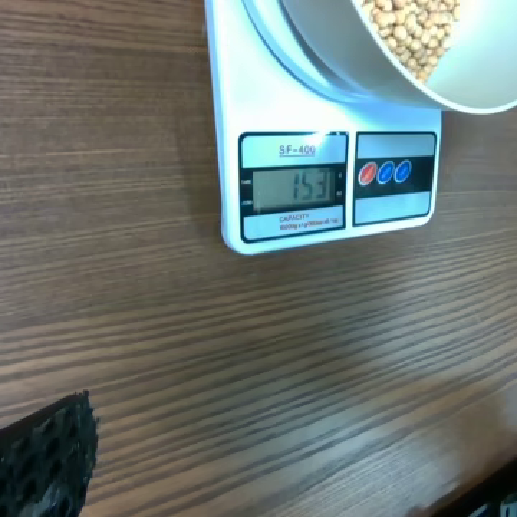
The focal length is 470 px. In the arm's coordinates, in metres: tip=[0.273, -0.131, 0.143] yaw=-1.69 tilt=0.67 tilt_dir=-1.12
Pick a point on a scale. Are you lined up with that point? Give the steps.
Scale: pixel (329, 151)
Where the gripper would land, going straight down: (138, 297)
Gap right in the image ≈ 0.097 m
Gap up in the image ≈ 0.074 m
Image right, in the arm's axes = (cos(yaw), sin(yaw)) = (cos(-1.69), sin(-1.69)) = (-0.119, -0.993)
Image up, in the arm's axes = (-sin(yaw), cos(yaw)) = (0.993, -0.119)
Move = gap right × image right + gap up × image up = 0.097 × (-0.119, -0.993) + 0.074 × (0.993, -0.119) = (0.062, -0.105) m
Target = tip + move = (0.273, -0.131) + (0.062, -0.105) = (0.335, -0.236) m
Distance to move = √(0.062² + (-0.105)²) = 0.122 m
Lined up (within 0.02 m)? 0.122 ≥ 0.02, so no
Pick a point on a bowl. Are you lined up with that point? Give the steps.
Bowl: pixel (511, 33)
Where the gripper would land, going straight down: (138, 297)
Gap right in the image ≈ 0.174 m
Gap up in the image ≈ 0.136 m
Image right, in the arm's axes = (cos(yaw), sin(yaw)) = (cos(-1.69), sin(-1.69)) = (-0.119, -0.993)
Image up, in the arm's axes = (-sin(yaw), cos(yaw)) = (0.993, -0.119)
Move = gap right × image right + gap up × image up = 0.174 × (-0.119, -0.993) + 0.136 × (0.993, -0.119) = (0.114, -0.189) m
Target = tip + move = (0.273, -0.131) + (0.114, -0.189) = (0.387, -0.320) m
Distance to move = √(0.114² + (-0.189)²) = 0.221 m
Lined up (within 0.02 m)? 0.221 ≥ 0.02, so no
